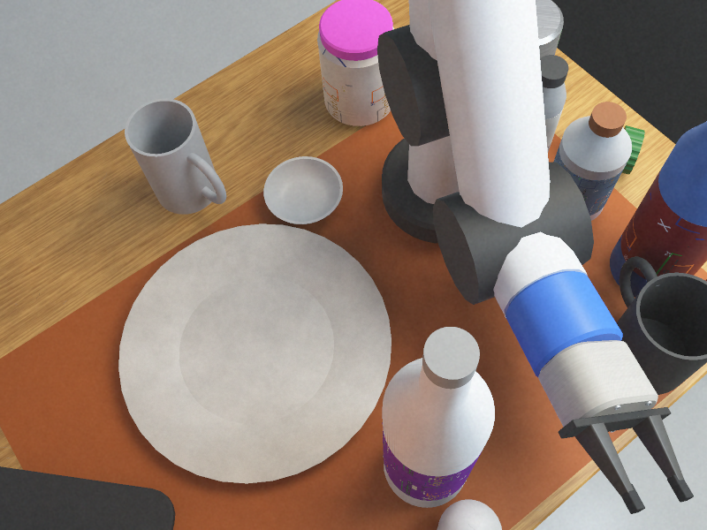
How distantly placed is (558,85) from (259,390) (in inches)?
15.99

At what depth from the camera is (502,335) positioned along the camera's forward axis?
717mm

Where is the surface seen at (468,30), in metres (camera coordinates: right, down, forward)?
(0.079, -0.161, 0.505)

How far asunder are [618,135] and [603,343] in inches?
8.45

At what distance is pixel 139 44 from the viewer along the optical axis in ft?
6.088

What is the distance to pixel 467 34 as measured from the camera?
507 mm

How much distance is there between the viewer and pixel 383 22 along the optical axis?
74.0 cm

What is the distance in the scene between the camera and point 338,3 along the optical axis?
75.4 centimetres

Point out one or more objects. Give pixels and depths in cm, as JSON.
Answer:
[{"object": "bottle", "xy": [436, 420], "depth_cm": 45.2}]

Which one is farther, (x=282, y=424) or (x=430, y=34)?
(x=282, y=424)

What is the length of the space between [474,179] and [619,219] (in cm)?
26.0

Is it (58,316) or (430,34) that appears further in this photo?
(58,316)

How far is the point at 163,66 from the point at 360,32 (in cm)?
121.2

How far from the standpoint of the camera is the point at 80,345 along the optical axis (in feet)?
2.396

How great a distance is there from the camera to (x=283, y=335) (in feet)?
2.369

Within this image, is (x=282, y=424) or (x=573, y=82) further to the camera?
(x=573, y=82)

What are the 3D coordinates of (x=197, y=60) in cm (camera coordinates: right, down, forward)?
(-38.6, -50.7, 182.5)

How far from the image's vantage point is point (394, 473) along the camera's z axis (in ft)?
1.899
